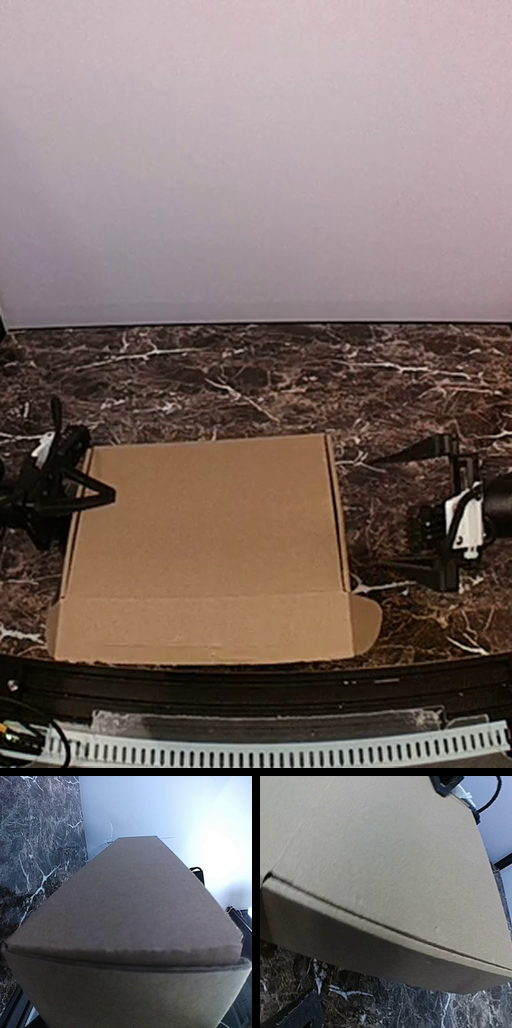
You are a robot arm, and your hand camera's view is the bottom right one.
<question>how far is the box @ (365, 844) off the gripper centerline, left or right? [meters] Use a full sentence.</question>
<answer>The lateral move that lines the hand up with the box @ (365, 844) is 0.031 m left.</answer>
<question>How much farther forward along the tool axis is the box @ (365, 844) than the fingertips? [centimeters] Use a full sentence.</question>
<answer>The approach depth from the fingertips to the box @ (365, 844) is about 6.3 cm.</answer>
